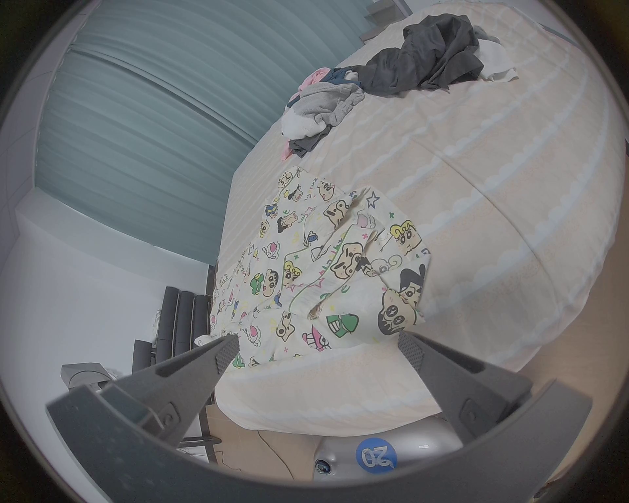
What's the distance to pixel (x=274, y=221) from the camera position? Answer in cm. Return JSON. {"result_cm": 39.1}
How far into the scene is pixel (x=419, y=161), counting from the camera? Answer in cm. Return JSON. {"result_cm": 20.4}
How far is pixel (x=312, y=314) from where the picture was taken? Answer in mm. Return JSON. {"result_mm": 194}
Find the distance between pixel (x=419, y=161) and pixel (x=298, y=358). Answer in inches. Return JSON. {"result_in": 13.0}
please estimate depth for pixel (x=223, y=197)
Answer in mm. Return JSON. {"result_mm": 1552}
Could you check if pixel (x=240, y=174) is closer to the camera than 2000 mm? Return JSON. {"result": true}
